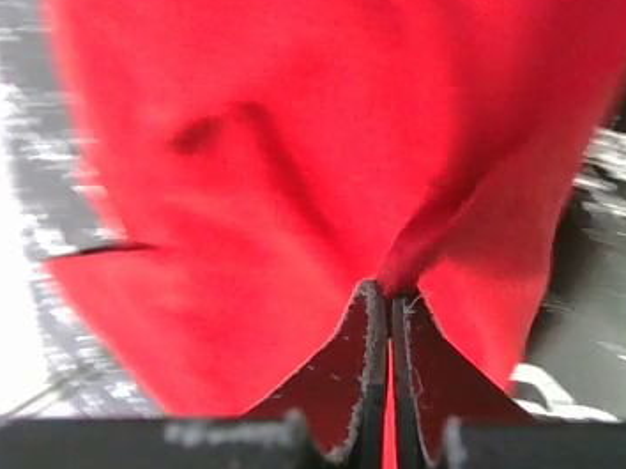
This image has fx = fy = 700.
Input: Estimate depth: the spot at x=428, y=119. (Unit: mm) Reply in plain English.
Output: Depth: 274 mm.
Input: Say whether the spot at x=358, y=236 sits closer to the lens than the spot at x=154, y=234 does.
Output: Yes
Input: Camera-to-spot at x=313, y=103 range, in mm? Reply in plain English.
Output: The depth is 318 mm.
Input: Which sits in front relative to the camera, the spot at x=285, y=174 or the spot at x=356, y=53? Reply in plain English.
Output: The spot at x=356, y=53 is closer.
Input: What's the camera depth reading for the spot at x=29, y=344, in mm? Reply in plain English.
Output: About 1000 mm from the camera.
